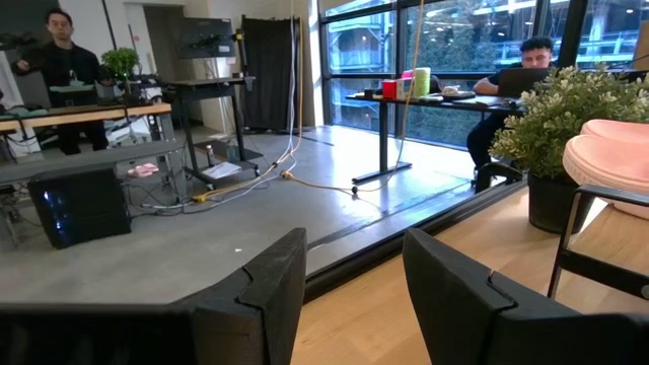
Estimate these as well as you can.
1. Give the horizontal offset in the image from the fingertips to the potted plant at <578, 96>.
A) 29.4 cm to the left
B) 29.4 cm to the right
B)
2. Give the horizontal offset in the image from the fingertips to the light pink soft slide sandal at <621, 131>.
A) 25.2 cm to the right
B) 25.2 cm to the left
A)
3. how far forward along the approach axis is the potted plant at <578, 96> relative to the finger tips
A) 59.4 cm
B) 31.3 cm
B)
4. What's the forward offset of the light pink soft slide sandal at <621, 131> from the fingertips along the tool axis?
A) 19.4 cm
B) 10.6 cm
A)
